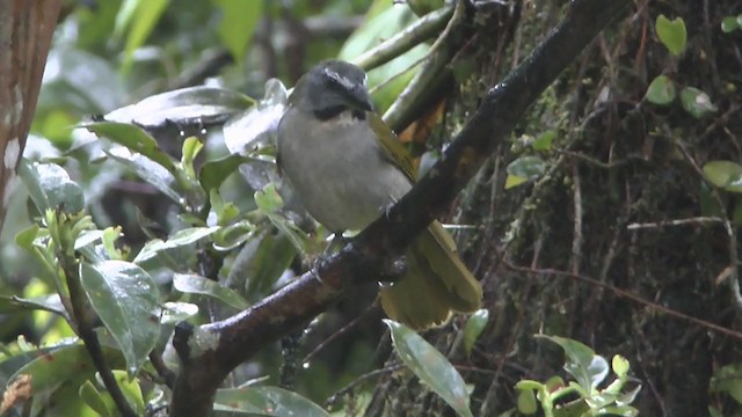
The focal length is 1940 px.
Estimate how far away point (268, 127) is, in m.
1.200
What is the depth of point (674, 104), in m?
1.099
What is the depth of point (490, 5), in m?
1.208
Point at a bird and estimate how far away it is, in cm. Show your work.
Location: (366, 187)
Edges: (299, 80), (448, 319)
Apparent span = sqrt((448 - 299)**2 + (319 - 80)**2) = 282 px
Actual span ~ 17.3 cm
Depth = focal length * actual span / apparent span = 1940 * 17.3 / 282 = 119.0 cm
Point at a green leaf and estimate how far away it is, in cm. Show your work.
Location: (182, 107)
Edges: (103, 117), (252, 99)
Apparent span = sqrt((252 - 103)**2 + (117 - 99)**2) = 150 px
Actual span ~ 9.2 cm
Depth = focal length * actual span / apparent span = 1940 * 9.2 / 150 = 119.0 cm
